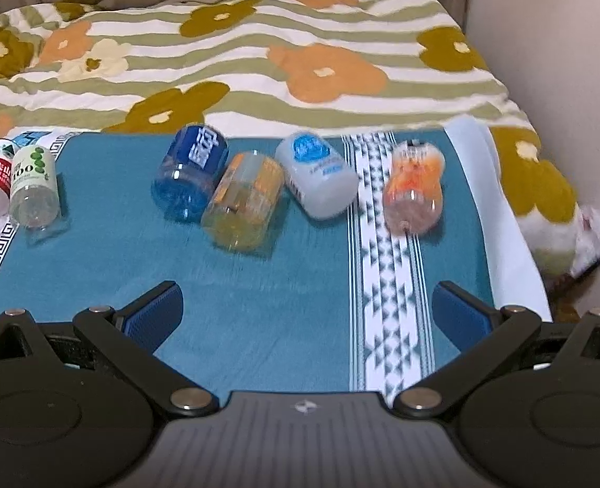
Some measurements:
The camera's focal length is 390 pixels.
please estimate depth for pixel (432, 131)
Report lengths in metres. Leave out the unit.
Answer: 0.483
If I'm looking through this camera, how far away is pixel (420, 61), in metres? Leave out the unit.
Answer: 0.888
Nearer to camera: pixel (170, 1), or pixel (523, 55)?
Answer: pixel (523, 55)
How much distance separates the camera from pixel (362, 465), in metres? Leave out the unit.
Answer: 0.047
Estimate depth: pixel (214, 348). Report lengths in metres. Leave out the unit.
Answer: 0.314
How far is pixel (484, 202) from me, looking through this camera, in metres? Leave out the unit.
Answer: 0.375
